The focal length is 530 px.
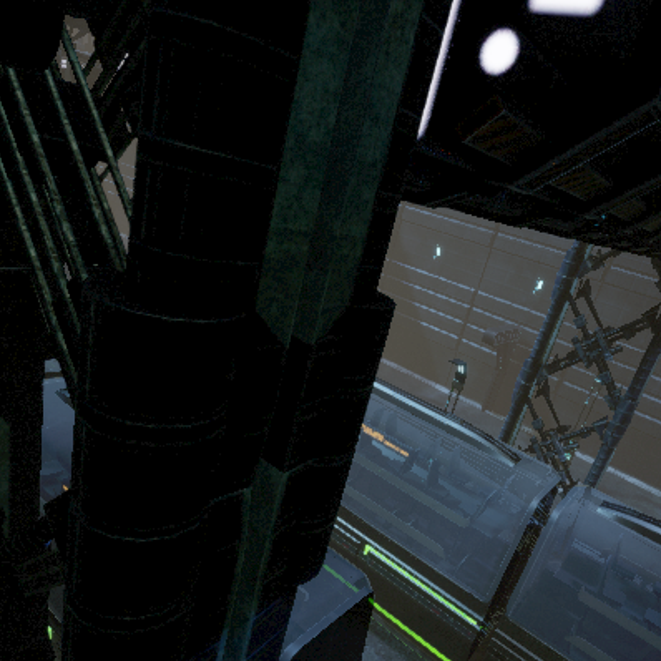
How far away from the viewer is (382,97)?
1.62 metres

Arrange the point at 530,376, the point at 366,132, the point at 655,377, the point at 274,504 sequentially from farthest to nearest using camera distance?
the point at 655,377, the point at 530,376, the point at 274,504, the point at 366,132

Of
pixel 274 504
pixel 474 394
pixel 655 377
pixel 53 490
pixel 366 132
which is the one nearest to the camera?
pixel 366 132

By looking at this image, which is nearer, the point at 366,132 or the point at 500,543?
the point at 366,132

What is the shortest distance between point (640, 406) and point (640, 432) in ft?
4.48

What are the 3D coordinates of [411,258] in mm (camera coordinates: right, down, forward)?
(4884, -4145, 31922)

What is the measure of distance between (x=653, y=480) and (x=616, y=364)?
19.3ft

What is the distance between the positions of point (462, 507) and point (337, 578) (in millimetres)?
5361

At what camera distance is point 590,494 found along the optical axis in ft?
44.0

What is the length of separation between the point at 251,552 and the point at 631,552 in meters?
21.1

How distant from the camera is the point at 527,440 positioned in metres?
26.0

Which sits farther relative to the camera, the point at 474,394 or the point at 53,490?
the point at 474,394

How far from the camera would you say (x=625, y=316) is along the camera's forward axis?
24699mm

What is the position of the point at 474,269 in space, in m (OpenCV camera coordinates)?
(8.02, -3.23, 29.43)

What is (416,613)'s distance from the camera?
12.4 m

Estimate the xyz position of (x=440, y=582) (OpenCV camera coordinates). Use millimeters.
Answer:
(2616, 5932, 11809)

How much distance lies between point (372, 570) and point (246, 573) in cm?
1227

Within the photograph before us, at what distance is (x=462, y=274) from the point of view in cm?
2990

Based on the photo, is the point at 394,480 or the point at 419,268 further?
the point at 419,268

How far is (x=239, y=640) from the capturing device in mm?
2154

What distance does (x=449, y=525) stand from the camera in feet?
47.4

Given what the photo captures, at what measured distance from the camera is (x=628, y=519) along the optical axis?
1016 cm

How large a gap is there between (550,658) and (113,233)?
12300 mm
